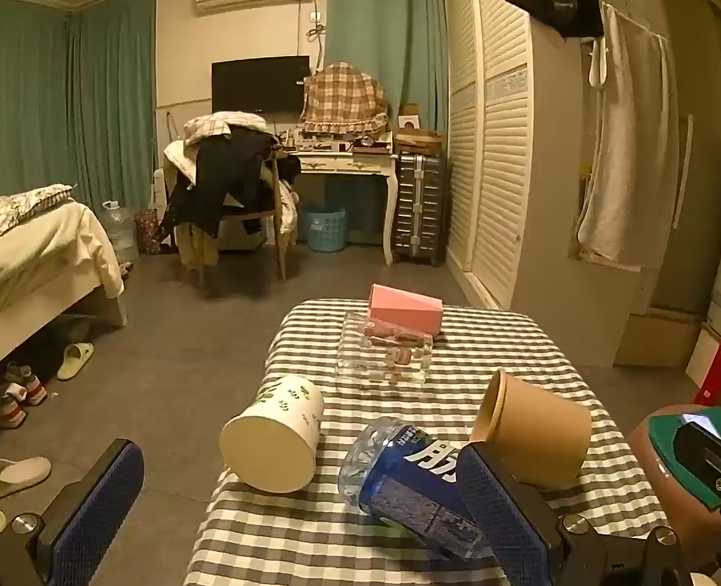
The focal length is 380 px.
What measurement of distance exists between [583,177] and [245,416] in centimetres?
137.4

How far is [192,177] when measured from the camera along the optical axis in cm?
154.6

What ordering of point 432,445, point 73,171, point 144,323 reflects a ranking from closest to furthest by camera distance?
1. point 432,445
2. point 144,323
3. point 73,171

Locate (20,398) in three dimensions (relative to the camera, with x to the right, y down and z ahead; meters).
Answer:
(-1.089, 0.316, 0.822)

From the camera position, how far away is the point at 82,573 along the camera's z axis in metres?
0.049

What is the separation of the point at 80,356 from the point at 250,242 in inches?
55.50

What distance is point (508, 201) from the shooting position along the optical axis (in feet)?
4.907

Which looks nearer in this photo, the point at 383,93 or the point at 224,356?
the point at 224,356

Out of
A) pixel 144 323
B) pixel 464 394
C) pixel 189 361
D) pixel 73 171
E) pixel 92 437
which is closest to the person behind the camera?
pixel 464 394

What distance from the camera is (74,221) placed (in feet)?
3.489

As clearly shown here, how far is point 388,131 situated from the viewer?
2448 mm

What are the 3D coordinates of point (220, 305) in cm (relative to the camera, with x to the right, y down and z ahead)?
(-66.7, 5.4, 173.2)

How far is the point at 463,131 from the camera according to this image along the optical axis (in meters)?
2.146

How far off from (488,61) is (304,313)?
5.858 ft

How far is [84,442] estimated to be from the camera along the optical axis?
2.682ft

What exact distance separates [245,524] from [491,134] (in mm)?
1909

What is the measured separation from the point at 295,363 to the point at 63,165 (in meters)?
3.504

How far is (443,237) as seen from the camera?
104.31 inches

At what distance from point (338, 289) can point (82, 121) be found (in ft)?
9.464

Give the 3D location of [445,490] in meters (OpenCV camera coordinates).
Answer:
(0.053, 0.111, 0.195)

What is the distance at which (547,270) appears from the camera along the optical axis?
127.9 cm

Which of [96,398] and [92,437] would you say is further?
[96,398]

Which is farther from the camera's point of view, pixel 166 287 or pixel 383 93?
pixel 383 93
